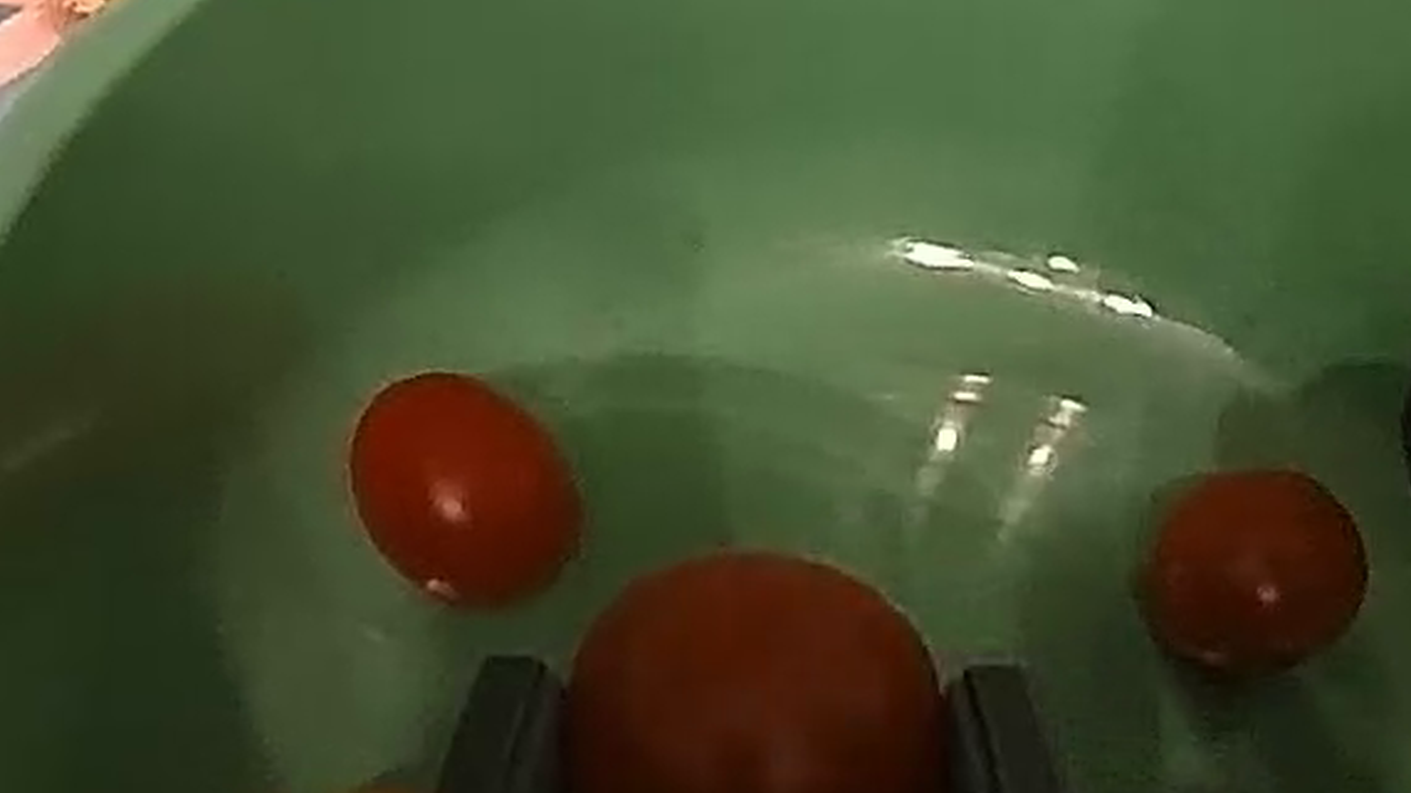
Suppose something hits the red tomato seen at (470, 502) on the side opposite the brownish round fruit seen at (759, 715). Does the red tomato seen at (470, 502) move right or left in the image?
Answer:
right
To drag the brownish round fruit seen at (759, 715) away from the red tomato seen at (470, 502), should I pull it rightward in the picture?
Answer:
yes
